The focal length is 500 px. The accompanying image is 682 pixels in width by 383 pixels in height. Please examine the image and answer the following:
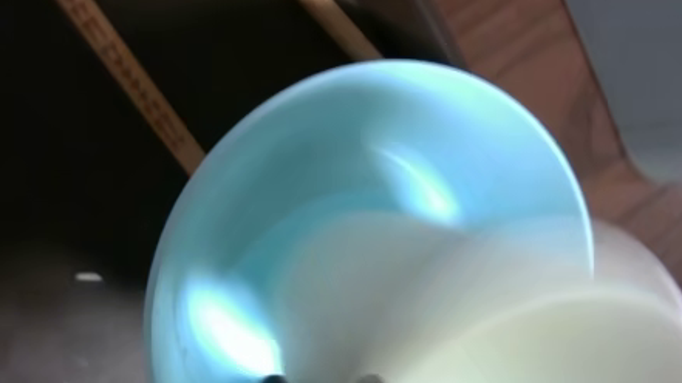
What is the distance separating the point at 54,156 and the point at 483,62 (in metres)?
0.141

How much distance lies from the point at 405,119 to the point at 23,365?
12.4 centimetres

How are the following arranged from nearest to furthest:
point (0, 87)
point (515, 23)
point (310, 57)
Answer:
point (0, 87)
point (310, 57)
point (515, 23)

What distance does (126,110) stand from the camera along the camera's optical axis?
13.6 centimetres

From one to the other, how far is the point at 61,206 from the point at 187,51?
55 millimetres

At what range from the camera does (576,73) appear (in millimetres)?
200

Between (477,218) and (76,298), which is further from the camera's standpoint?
(477,218)

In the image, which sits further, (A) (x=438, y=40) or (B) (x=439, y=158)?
(A) (x=438, y=40)

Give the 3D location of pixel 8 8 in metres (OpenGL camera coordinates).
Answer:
(-0.084, 0.046, -0.124)

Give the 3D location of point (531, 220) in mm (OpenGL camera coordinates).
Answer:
(57, -9, -153)

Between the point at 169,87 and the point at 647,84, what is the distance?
0.167m

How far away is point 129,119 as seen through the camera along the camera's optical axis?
13.7 centimetres

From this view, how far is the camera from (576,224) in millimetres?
151

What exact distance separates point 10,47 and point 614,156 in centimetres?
21.4

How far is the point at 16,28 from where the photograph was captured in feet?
0.411

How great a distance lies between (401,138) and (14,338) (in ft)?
0.393

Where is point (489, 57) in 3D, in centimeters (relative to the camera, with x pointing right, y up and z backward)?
(5.2, 4.7, -18.4)

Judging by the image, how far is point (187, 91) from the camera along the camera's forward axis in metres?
0.142

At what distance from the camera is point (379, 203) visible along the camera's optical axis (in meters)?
0.154

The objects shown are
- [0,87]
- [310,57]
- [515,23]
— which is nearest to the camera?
[0,87]

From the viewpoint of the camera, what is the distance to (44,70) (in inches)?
5.04

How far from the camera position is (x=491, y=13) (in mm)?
183

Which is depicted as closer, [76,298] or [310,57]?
[76,298]
